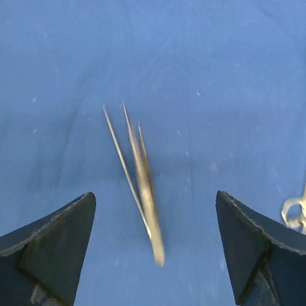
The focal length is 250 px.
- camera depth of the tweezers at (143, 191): 22.9 cm
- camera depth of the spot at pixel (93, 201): 14.9 cm
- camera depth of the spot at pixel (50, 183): 22.2 cm
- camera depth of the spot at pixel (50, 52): 21.3 cm
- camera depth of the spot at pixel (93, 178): 22.5 cm
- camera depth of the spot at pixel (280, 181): 24.1 cm
